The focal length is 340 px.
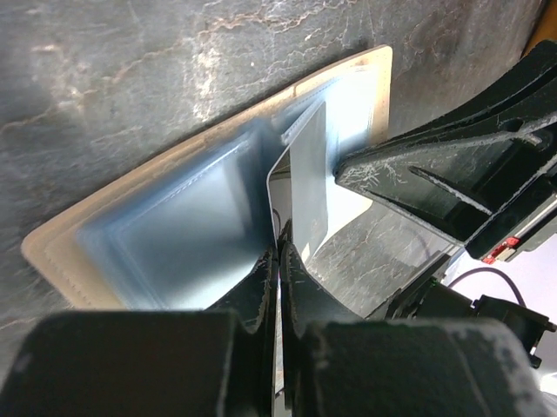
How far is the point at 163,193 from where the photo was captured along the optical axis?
10.1cm

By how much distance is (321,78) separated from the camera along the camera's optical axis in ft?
0.463

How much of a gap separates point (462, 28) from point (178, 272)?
0.804 ft

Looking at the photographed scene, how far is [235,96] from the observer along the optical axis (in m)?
0.118

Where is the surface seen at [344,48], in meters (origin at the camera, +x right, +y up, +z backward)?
(0.027, 0.071, -0.149)

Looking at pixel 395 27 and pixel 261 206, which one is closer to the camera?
pixel 261 206

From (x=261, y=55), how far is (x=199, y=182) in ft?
0.164

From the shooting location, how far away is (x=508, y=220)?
0.167m

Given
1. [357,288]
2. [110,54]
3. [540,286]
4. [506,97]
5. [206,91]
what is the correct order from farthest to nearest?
[540,286] → [357,288] → [506,97] → [206,91] → [110,54]

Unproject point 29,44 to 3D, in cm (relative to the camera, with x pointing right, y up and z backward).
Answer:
(-5.5, 3.5, -7.2)

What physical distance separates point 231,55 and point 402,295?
1.267ft

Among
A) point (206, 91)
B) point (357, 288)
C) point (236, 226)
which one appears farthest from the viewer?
point (357, 288)

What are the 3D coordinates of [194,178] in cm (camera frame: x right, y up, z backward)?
(-2.8, 1.0, -10.7)

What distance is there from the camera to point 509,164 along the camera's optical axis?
0.167m

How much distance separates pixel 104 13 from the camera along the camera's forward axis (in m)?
0.080

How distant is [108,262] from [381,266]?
0.268 m

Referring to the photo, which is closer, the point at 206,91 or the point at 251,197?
the point at 206,91

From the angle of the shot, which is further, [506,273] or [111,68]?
[506,273]

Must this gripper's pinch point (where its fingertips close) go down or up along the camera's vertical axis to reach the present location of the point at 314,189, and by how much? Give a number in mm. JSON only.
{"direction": "up", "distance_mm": 29}

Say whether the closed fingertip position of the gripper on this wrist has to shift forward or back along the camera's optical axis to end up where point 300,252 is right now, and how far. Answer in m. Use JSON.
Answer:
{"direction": "forward", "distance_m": 0.022}

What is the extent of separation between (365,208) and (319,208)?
0.204ft

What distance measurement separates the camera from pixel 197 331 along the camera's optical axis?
0.034 m

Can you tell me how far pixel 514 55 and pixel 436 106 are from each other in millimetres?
186

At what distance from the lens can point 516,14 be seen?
30.5 cm

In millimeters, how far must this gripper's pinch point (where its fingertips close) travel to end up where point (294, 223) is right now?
16

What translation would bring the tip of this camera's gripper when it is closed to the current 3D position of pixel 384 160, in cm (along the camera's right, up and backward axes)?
(5.0, 4.3, -1.4)

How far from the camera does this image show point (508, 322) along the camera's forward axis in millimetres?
391
